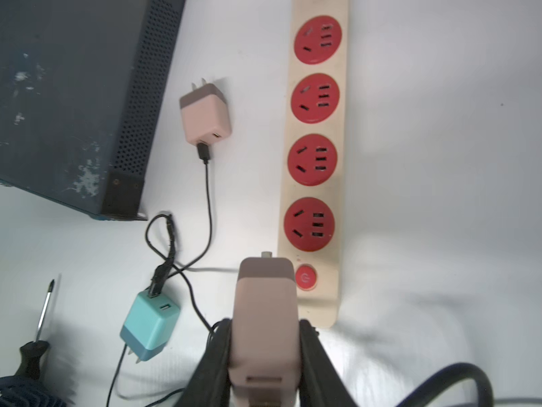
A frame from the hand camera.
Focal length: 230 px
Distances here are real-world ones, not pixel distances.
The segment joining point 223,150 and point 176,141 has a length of 6.2 cm.
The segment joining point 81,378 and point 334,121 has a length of 38.4 cm.
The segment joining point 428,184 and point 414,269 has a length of 5.9 cm.
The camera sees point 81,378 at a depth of 26.7 cm.
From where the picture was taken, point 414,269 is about 17.0 cm away.
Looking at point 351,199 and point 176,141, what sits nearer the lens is point 351,199.
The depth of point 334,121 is 17.0 cm.
